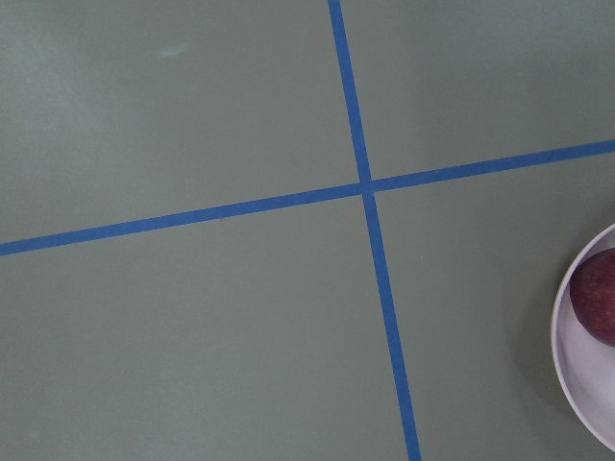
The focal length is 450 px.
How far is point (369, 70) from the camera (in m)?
0.371
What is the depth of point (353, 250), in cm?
36.6
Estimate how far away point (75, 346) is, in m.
0.370
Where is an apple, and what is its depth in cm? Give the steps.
Position in the image: (598, 297)
Endpoints: (592, 255), (592, 335)
Apparent span = 335 − 255 = 80 px
Real span ≈ 5.9 cm
Distance from the camera = focal length × real span / apparent span = 450 × 5.9 / 80 = 33.2 cm
